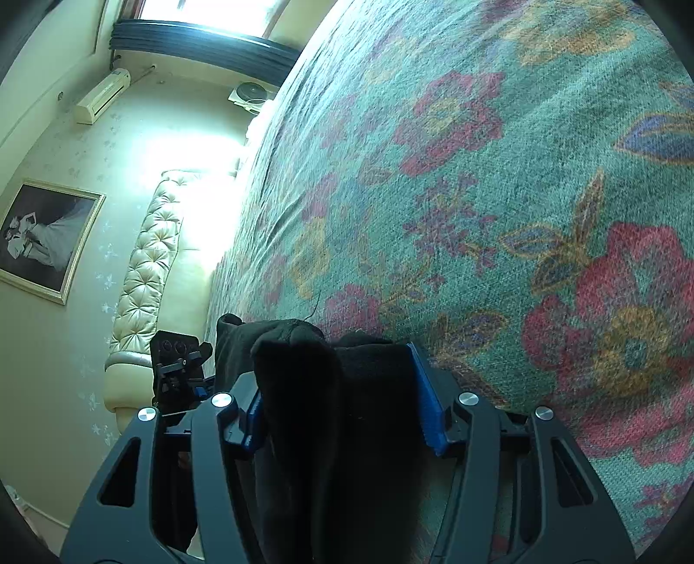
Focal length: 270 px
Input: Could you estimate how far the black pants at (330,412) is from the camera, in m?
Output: about 0.09 metres
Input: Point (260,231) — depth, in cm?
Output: about 46 centimetres
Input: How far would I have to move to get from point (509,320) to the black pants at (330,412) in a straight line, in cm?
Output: about 7 centimetres
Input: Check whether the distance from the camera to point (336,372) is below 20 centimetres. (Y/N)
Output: Y
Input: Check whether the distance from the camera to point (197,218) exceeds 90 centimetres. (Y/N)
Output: Y
